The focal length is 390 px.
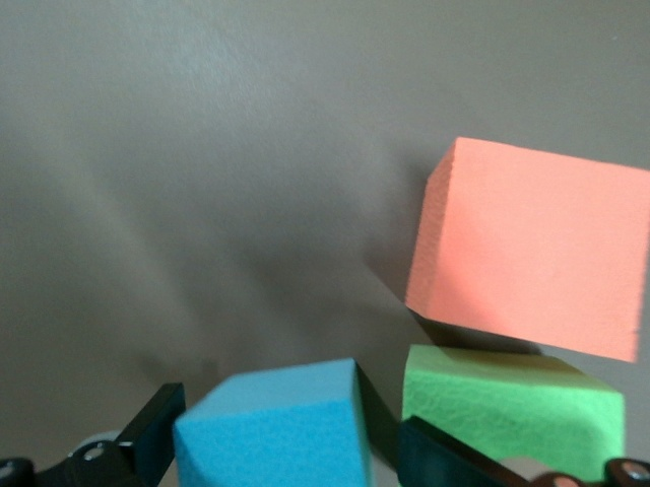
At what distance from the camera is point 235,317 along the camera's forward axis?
18.6 cm

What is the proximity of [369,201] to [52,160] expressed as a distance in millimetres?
166

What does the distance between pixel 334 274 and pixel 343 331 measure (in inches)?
1.04

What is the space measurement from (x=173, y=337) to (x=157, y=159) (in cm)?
8.9

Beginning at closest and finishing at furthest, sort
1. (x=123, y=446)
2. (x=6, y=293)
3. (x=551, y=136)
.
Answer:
(x=123, y=446) → (x=551, y=136) → (x=6, y=293)

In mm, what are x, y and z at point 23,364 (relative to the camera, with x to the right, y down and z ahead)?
(-152, 60, 195)

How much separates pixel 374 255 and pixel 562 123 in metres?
0.105

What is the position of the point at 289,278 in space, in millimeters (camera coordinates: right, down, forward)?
(-18, 16, 185)

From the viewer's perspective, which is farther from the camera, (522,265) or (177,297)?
(177,297)

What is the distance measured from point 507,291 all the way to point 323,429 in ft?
0.226

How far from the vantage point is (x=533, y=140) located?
179mm

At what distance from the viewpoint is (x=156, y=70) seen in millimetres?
202

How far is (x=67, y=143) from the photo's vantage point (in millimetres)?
203

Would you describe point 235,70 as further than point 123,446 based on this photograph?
Yes

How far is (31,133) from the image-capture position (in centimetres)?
20.6

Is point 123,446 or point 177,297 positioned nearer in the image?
point 123,446

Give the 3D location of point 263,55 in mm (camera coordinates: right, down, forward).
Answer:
(-32, -96, 197)

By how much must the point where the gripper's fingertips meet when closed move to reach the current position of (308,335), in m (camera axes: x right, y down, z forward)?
(0.002, -0.018, 0.018)

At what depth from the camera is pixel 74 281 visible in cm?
19.6

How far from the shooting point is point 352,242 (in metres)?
0.184

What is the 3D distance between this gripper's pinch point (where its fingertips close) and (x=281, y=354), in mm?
23

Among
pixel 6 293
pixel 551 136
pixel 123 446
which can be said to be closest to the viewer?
pixel 123 446

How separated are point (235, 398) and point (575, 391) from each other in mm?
112

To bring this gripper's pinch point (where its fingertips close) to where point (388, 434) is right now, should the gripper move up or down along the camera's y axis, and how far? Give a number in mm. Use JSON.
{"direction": "down", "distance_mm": 25}

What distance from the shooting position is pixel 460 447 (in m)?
0.107

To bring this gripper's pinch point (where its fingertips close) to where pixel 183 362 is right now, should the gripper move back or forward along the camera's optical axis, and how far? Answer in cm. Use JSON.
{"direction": "forward", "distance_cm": 2.3}

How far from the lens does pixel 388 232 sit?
0.599ft
